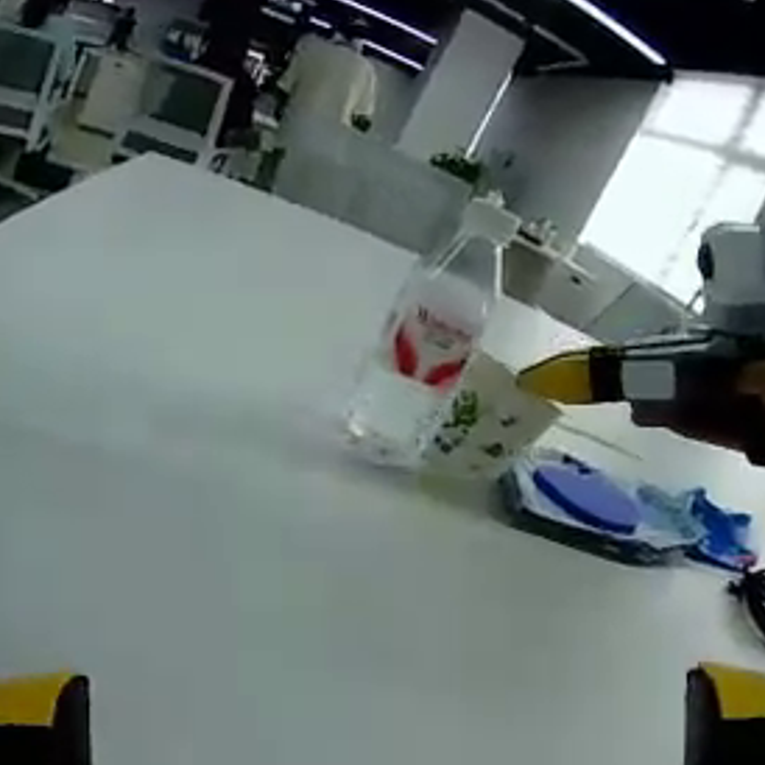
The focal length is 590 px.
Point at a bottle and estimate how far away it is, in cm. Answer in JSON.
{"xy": [442, 308], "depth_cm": 32.8}
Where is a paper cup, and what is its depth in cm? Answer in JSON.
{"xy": [492, 425], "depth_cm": 36.5}
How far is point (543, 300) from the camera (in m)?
3.605
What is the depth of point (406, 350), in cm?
33.9
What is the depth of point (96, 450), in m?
0.263
